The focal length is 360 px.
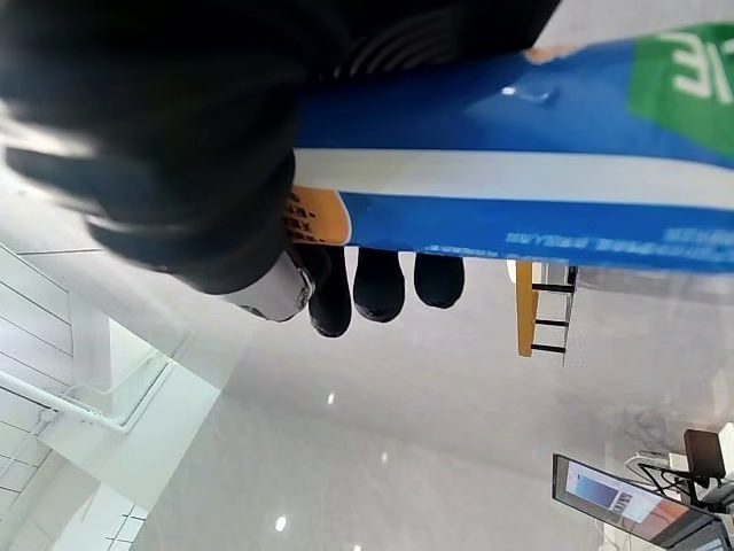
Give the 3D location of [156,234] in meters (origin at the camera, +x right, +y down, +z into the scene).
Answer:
(-0.032, -0.009, 0.061)

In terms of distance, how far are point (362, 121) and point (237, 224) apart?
33mm

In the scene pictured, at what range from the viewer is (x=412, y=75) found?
2.78 inches

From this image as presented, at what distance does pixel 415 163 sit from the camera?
0.072 metres

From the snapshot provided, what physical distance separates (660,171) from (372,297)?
89mm

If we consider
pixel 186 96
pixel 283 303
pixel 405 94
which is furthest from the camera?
pixel 283 303

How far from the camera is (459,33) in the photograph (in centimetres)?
6.5

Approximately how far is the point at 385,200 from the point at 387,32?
1.19 inches

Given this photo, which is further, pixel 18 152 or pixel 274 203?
pixel 274 203

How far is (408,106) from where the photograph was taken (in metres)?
0.070

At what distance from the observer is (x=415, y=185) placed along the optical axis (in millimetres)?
75

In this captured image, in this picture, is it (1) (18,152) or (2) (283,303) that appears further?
(2) (283,303)

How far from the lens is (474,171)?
6.8cm

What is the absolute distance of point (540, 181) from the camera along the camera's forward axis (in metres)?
0.064

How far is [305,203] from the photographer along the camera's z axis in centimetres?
8.9

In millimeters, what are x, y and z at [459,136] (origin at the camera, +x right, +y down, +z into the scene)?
(20, -28, 67)

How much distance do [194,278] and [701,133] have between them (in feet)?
0.292
